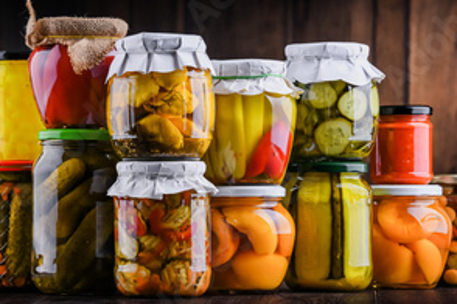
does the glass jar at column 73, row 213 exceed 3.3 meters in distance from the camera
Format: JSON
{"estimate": false}

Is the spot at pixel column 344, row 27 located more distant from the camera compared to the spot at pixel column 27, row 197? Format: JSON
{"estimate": true}

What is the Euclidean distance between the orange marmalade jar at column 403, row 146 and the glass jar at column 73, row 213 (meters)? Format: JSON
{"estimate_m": 0.37}

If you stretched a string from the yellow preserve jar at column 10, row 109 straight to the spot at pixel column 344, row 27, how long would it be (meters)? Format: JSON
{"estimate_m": 0.62}

